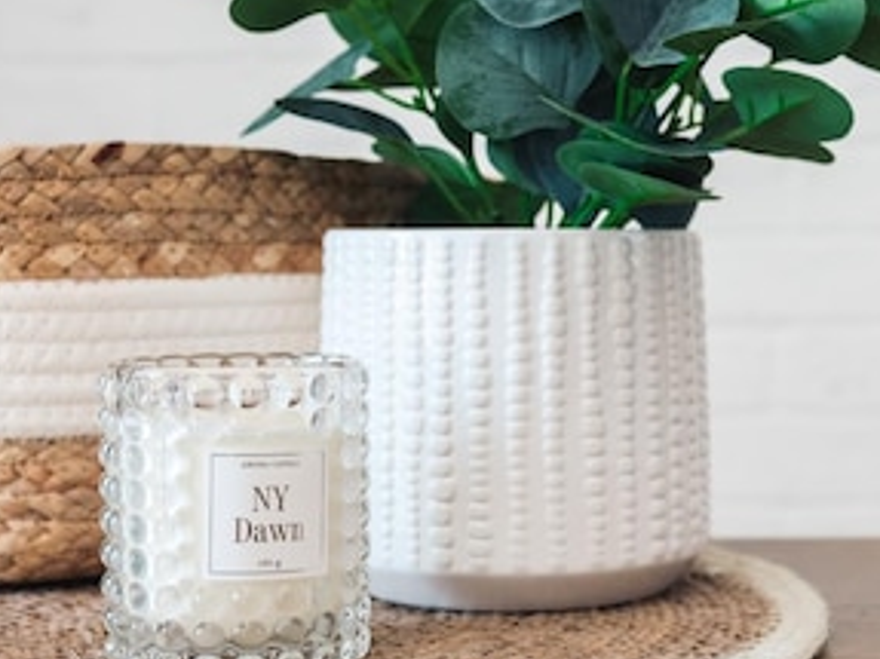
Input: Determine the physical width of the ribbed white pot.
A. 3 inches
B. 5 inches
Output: B
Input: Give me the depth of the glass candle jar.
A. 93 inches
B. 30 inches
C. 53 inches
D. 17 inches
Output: B
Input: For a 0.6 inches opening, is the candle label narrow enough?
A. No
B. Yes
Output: A
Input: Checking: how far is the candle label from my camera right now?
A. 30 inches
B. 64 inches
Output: A
